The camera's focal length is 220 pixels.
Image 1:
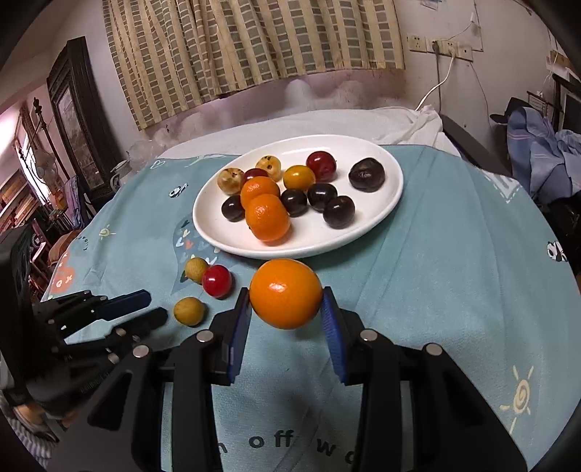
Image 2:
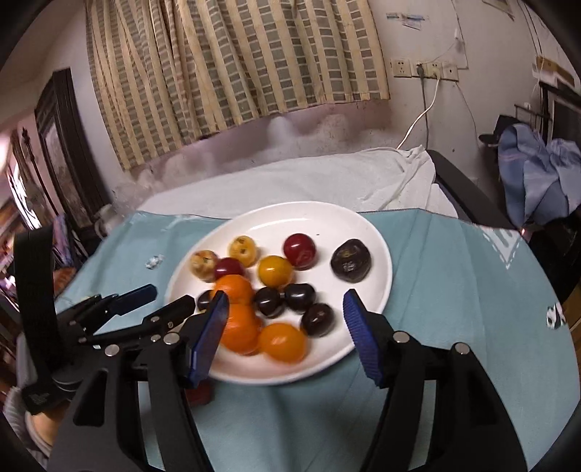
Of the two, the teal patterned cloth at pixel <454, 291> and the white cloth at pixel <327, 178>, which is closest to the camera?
The teal patterned cloth
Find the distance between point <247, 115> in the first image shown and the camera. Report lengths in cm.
About 101.0 centimetres
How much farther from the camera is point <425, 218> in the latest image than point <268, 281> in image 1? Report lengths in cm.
13.2 centimetres
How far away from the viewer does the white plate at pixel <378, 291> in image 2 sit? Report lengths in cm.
About 18.5 centimetres
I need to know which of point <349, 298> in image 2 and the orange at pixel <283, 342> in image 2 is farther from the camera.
The orange at pixel <283, 342> in image 2
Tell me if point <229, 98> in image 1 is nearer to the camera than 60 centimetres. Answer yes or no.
No
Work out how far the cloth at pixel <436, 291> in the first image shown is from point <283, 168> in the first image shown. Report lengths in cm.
About 27.2 centimetres
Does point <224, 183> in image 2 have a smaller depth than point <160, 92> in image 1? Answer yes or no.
Yes
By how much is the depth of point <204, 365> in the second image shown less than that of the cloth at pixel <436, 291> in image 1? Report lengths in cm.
6.5 centimetres
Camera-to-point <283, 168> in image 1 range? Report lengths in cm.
About 33.2 centimetres
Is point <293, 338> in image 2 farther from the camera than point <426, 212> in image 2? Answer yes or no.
No
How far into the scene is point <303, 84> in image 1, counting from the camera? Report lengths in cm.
About 85.2 centimetres
